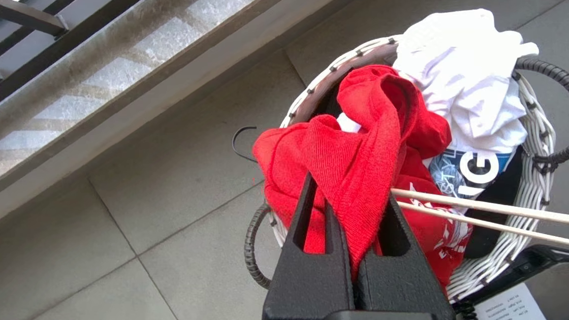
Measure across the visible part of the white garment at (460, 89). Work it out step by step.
True size ≈ 16.9 cm
Opposite edges: (452, 149), (472, 10)
Apparent size = √((472 − 452)² + (149 − 10)²) = 140 px
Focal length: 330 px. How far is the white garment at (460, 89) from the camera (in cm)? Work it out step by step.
Distance = focal length × true size / apparent size = 330 × 16.9 / 140 = 39.8 cm
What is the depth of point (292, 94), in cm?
79.4
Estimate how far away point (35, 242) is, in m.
0.88
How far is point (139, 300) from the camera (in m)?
0.89
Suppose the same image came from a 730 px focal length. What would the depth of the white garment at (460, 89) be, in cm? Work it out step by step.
Distance = focal length × true size / apparent size = 730 × 16.9 / 140 = 88.1 cm
